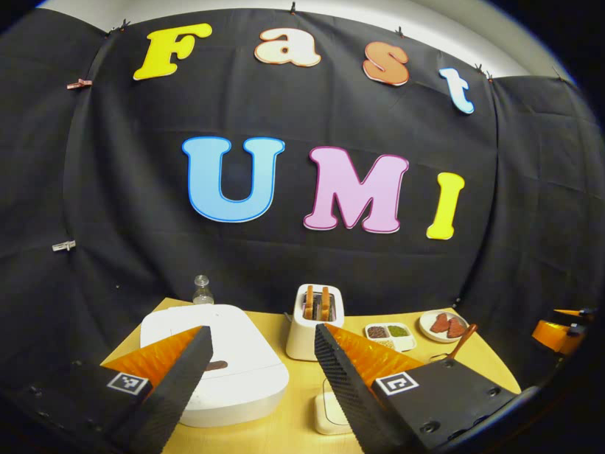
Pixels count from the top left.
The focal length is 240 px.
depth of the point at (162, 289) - 73 cm
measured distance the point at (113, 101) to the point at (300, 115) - 70 cm
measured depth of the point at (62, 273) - 51 cm
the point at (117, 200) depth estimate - 62 cm
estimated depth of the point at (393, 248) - 81 cm
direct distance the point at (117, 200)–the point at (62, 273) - 41 cm
